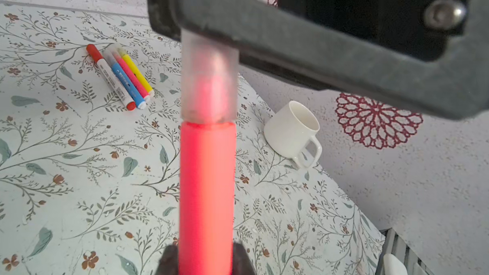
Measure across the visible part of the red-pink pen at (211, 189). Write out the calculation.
Real span ≈ 1.4 cm
Edges: (180, 189), (233, 190)
Apparent span = sqrt((233 - 180)^2 + (190 - 189)^2) = 53 px
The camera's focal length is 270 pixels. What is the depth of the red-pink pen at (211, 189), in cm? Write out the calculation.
Depth = focal length * real span / apparent span = 270 * 1.4 / 53 = 7.1 cm
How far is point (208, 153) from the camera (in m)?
0.07
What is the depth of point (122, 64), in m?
0.51
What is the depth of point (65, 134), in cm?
36.3
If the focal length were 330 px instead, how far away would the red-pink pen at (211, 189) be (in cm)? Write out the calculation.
Depth = focal length * real span / apparent span = 330 * 1.4 / 53 = 8.7 cm
